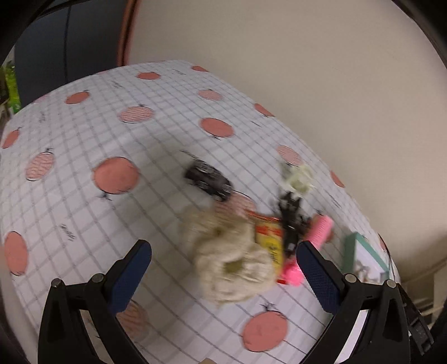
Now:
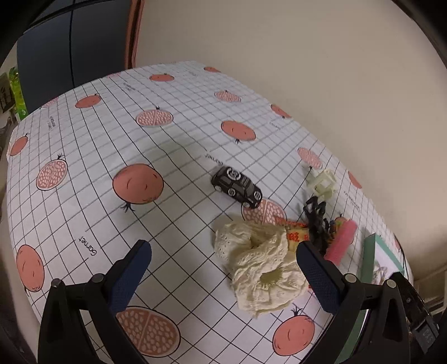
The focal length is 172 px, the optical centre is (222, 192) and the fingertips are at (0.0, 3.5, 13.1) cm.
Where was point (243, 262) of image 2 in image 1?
[205, 250]
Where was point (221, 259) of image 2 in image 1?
[186, 247]
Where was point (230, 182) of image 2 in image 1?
[201, 175]
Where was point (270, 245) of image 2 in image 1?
[233, 235]
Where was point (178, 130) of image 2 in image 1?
[158, 126]
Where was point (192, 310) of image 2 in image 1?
[158, 296]
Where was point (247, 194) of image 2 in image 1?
[217, 187]
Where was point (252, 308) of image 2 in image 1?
[215, 298]
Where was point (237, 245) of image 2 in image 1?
[202, 234]
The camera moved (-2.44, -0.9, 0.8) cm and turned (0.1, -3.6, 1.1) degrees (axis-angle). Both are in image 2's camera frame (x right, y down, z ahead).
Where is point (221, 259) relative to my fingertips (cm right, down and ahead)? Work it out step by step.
Match in image 1: (186, 247)
Lens distortion: too large to triangulate
Depth by eye ≈ 17.8 cm
Right of the camera ≈ -0.1 cm
Down from the camera ≈ 7.4 cm
From the fingertips = (right, down, depth) − fingertips = (-0.1, 7.4, 17.8) − (0.0, 3.5, 13.1) = (-0.1, 3.9, 4.7) cm
Between the fingers? no
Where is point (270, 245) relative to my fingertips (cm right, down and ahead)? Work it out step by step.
Match in image 1: (233, 235)
Lens distortion: too large to triangulate
Depth by eye ≈ 15.3 cm
Right of the camera ≈ 4.6 cm
Down from the camera ≈ 5.1 cm
From the fingertips = (right, down, depth) − fingertips = (4.6, 5.1, 15.3) − (0.0, 3.5, 13.1) = (4.6, 1.6, 2.2) cm
Between the fingers? no
